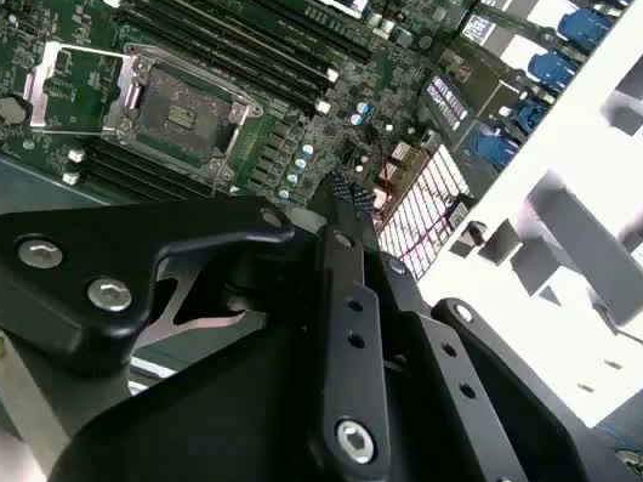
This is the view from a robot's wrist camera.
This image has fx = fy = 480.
How far back from the lens is the motherboard @ (x=75, y=23) (inches)? No need to be exact.
approx. 12 inches
How far back from the lens is the spot at pixel (x=524, y=46) (inches)? No need to be exact.
approx. 13 inches
How far back from the lens is the spot at pixel (x=609, y=4) (inches)? No need to be exact.
approx. 8 inches
How far back from the lens is the spot at pixel (x=391, y=204) (inches)? No need to be exact.
approx. 14 inches
How far back from the lens is the spot at pixel (x=288, y=336) (inches)? No need to be exact.
approx. 3 inches
How far back from the lens is the spot at pixel (x=443, y=361) (inches)? No need to be exact.
approx. 4 inches
What's the camera's distance to the spot at pixel (x=601, y=80) (inches)? No need to be exact.
approx. 7 inches
